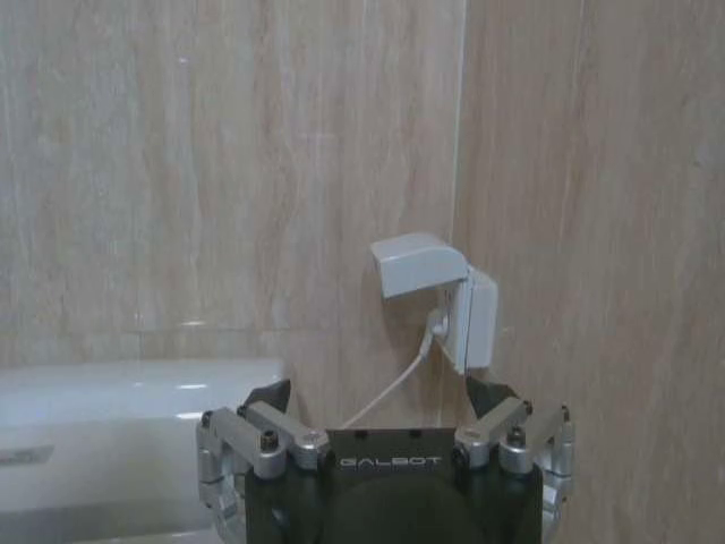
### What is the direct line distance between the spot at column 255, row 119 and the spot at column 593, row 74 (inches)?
15.9

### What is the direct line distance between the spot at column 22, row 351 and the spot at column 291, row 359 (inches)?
14.4

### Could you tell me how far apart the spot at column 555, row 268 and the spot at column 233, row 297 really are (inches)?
17.0

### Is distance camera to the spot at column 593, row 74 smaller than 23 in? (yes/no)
Yes

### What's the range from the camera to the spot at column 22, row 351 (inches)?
19.8

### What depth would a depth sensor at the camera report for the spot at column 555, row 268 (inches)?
14.3

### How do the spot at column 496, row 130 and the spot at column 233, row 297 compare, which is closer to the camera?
spot at column 496, row 130

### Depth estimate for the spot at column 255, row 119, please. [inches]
20.2

